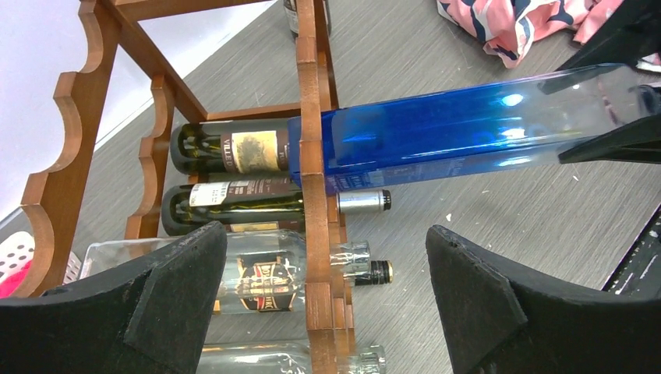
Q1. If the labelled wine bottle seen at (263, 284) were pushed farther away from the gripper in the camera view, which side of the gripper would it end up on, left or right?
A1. left

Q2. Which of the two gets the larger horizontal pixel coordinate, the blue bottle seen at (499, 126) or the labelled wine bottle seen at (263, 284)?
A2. the blue bottle

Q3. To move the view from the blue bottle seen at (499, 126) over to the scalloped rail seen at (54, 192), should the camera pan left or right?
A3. left

